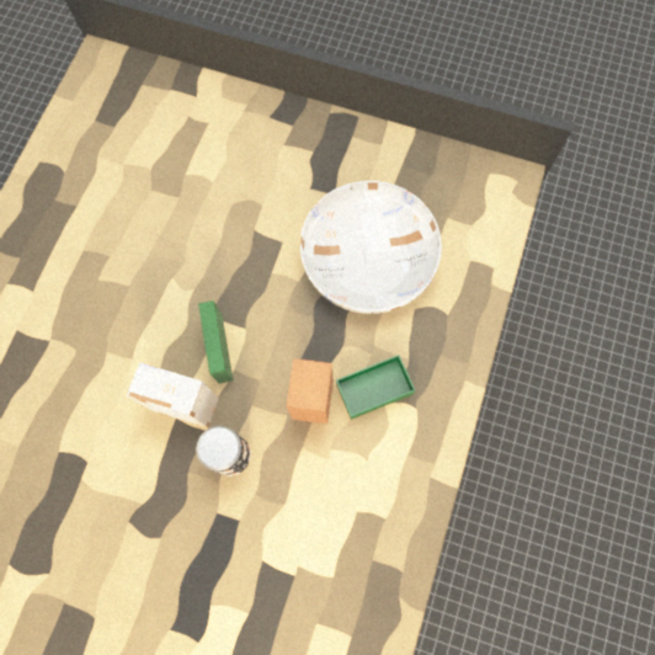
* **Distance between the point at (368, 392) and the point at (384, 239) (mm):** 284 millimeters
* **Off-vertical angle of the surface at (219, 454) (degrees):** 90 degrees
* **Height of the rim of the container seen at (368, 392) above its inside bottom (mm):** 33 millimeters
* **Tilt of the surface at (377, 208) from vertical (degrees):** 55 degrees
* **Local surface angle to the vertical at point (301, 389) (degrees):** 90 degrees
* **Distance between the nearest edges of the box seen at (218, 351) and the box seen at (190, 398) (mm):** 22 millimeters
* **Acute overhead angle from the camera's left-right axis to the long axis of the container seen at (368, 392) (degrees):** 22 degrees
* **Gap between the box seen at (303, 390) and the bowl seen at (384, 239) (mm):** 115 millimeters
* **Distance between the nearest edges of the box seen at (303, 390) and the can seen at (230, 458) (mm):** 83 millimeters
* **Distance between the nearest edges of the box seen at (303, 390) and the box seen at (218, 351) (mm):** 111 millimeters
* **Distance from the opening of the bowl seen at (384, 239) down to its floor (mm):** 62 millimeters
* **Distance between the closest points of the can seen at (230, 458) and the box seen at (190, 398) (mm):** 29 millimeters
